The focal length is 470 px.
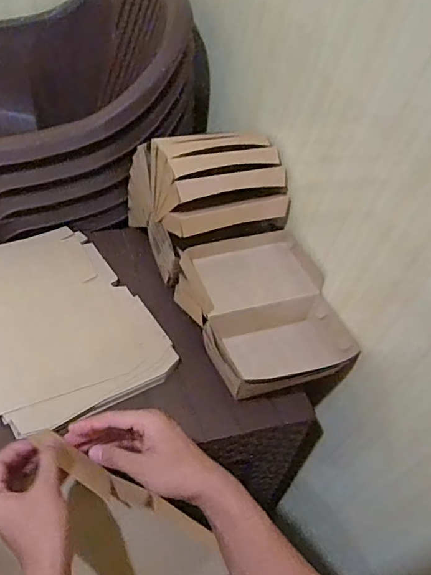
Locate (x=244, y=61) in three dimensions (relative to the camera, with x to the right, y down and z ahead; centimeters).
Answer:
(3.6, -36.3, 85.5)

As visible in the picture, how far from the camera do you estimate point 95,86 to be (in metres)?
1.143

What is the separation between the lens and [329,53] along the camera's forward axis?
2.252 ft

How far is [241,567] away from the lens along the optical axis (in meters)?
0.414

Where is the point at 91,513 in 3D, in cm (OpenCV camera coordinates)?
(-16.5, 30.1, 57.6)

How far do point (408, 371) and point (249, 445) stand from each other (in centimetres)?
22.1

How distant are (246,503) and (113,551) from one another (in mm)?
255

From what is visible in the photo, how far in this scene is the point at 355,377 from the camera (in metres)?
0.698

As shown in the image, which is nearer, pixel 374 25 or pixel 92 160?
pixel 374 25

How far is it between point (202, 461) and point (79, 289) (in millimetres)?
395

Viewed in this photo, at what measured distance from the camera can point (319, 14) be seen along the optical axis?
27.34 inches

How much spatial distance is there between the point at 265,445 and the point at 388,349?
0.208 m

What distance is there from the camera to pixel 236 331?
28.20 inches

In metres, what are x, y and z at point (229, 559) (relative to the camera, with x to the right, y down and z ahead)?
(0.012, 0.257, 0.425)

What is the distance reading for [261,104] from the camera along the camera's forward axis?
0.825 meters

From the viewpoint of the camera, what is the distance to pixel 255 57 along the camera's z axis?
82.9 centimetres

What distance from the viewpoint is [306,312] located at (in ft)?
2.459

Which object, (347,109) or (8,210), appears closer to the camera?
(347,109)

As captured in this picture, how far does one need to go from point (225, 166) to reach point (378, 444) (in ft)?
1.473

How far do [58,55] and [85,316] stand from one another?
0.710 metres
